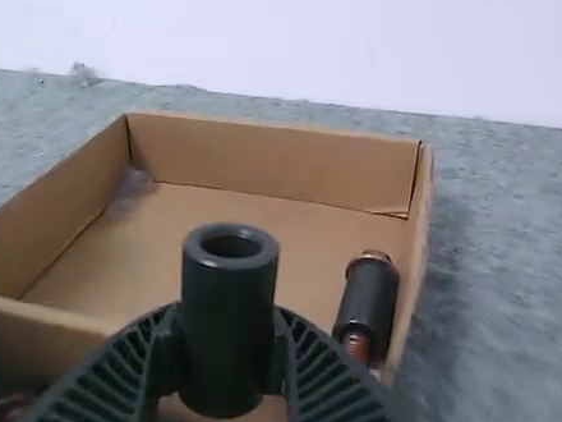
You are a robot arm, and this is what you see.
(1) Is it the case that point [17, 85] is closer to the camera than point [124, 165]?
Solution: No.
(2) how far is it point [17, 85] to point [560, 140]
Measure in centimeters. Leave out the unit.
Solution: 42.9
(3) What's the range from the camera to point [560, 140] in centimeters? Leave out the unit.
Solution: 35.1
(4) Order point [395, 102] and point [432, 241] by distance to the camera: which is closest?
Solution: point [432, 241]
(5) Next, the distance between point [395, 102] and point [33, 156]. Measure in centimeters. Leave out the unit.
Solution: 24.3
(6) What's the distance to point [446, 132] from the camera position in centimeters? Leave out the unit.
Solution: 36.7
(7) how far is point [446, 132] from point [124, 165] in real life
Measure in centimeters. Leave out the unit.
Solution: 20.1
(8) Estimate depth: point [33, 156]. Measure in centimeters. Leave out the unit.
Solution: 35.9
